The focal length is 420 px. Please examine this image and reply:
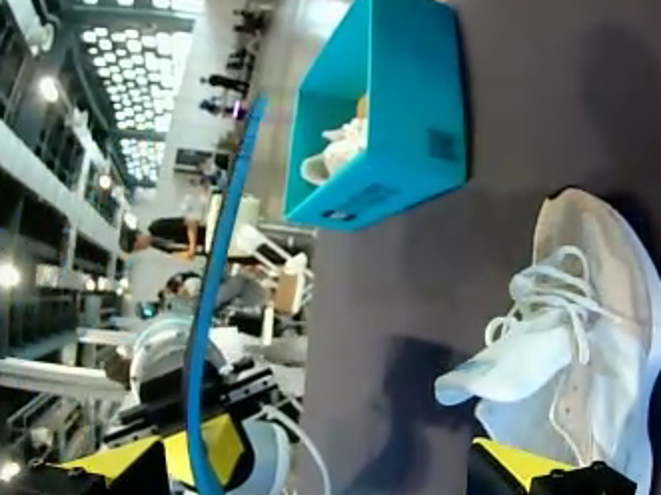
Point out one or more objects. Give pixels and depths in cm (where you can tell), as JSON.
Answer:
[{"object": "curved insole", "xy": [206, 316]}, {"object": "shoe", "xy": [582, 330], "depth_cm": 21.9}]

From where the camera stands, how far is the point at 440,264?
538 millimetres

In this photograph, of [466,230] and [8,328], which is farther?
[8,328]

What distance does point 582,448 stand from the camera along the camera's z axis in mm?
192

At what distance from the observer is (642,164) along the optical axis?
0.271m

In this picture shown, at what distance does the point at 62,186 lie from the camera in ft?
23.522

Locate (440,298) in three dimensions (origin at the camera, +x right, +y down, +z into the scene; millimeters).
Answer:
(142, 64, 526)

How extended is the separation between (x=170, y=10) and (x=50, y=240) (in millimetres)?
5183

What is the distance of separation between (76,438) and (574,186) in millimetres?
8676

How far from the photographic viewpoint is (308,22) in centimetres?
473.3

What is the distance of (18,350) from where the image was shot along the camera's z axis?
21.142 ft

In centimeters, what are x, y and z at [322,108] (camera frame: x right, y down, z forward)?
(-1.5, -29.3, 85.2)

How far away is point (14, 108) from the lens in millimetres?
5665

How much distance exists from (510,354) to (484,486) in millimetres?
141

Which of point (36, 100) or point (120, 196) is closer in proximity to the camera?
point (36, 100)

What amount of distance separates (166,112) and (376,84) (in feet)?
27.829

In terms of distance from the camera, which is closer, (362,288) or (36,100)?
(362,288)

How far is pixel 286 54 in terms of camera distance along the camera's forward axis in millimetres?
5478
